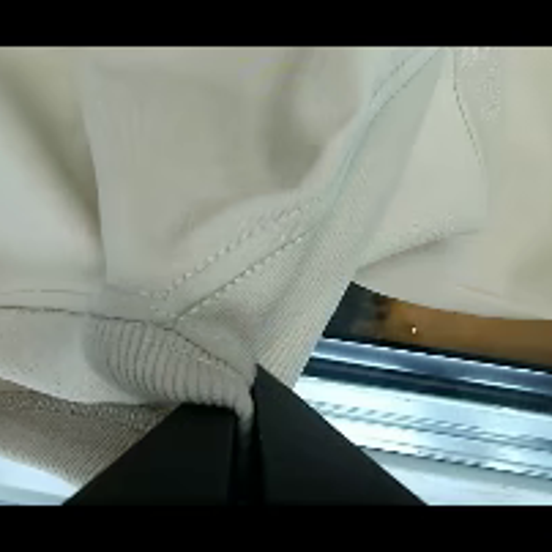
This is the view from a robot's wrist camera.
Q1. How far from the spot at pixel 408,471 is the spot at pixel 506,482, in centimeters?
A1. Estimated: 5.6 cm.

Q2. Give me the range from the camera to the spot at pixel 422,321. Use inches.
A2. The depth is 13.8 in.

